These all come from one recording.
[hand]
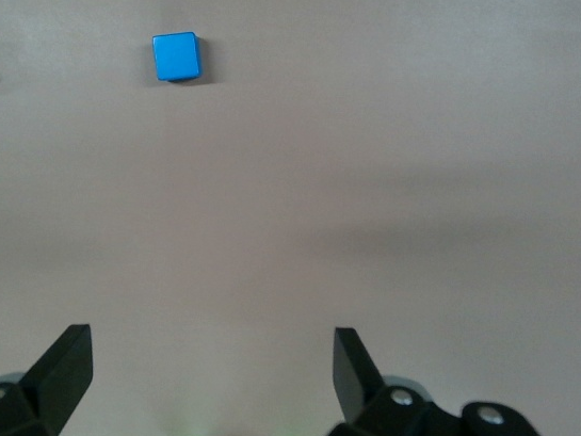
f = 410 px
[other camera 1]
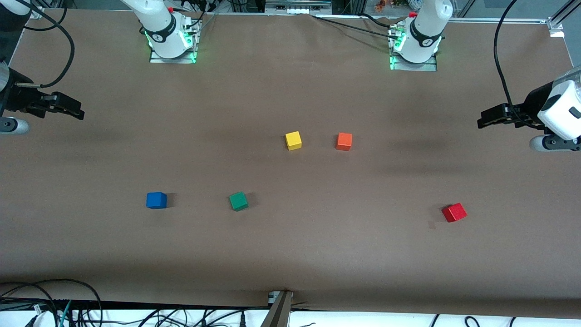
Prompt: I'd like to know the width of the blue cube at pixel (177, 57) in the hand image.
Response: 5.3 cm

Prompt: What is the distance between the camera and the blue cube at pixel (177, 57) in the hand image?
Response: 47.2 cm

